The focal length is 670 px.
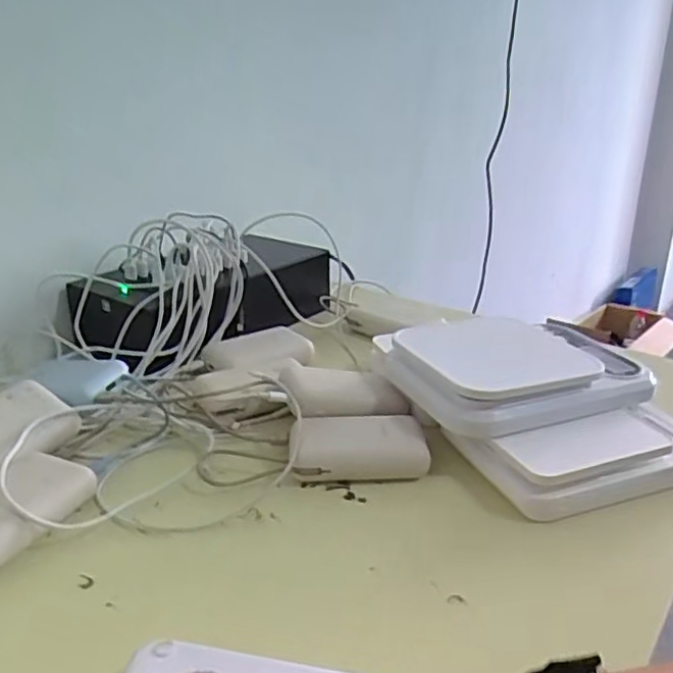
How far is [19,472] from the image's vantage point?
46.6 cm

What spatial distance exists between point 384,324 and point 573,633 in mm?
387

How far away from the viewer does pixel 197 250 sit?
645mm

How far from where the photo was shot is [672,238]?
2633 millimetres

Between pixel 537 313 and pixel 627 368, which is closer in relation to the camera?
pixel 627 368

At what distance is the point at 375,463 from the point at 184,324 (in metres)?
0.261

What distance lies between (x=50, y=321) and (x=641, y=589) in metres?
0.564

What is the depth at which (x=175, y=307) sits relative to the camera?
645 mm

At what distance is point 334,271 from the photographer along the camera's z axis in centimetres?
93.2

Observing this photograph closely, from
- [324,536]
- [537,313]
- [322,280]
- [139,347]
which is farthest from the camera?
[537,313]

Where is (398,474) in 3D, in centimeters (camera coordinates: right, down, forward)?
(4.6, 10.2, 49.3)

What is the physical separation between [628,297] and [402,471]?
206.4cm

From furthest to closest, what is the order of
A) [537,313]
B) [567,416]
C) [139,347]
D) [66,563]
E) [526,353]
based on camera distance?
[537,313] > [139,347] > [526,353] > [567,416] > [66,563]

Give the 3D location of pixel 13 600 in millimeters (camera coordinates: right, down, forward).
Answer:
(-183, 150, 379)

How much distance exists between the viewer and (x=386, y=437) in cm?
49.8

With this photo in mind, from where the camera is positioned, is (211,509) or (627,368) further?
(627,368)

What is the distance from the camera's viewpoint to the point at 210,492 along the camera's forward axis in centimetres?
47.8

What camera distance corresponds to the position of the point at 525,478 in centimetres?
45.1

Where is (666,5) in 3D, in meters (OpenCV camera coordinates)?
(1.051, -1.055, 2.129)

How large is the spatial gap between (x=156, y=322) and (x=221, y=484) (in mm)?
214

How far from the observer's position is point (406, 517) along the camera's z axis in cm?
46.4

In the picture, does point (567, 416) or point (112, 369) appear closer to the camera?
point (567, 416)

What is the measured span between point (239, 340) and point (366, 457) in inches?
9.80
